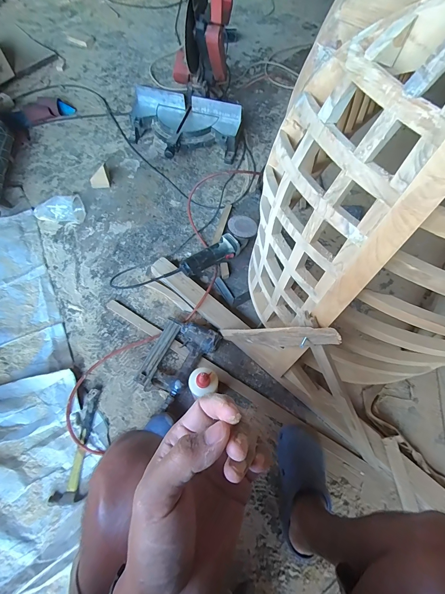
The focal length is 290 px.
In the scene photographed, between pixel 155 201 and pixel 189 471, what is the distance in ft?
3.39

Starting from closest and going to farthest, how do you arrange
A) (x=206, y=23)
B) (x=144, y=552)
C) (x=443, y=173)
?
(x=144, y=552) < (x=443, y=173) < (x=206, y=23)

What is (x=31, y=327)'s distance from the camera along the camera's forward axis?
0.84 metres

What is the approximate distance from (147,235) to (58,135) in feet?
2.06

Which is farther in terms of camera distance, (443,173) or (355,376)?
(355,376)

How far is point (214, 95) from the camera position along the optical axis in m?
1.34

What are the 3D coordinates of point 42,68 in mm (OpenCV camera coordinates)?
(-819, -1038, 1310)

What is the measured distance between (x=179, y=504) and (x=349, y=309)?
0.45 metres

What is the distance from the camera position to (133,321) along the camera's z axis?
87.2 cm

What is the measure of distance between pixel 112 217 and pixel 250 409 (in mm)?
797

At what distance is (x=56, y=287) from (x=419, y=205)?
0.94 metres

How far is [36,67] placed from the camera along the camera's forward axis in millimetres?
1307

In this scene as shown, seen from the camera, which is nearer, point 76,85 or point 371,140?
point 371,140

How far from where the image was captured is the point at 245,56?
1.47m

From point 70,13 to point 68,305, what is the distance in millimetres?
1688

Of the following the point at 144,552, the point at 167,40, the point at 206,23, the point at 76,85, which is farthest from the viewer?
the point at 167,40

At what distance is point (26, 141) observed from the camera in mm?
1146

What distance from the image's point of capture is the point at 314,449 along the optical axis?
0.69 metres

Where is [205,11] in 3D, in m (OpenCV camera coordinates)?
(-0.057, -0.953, 0.963)

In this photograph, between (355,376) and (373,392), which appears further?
(373,392)

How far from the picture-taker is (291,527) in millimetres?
614

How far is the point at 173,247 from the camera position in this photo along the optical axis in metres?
0.99

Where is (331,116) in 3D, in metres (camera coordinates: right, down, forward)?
(0.148, -0.245, 0.391)
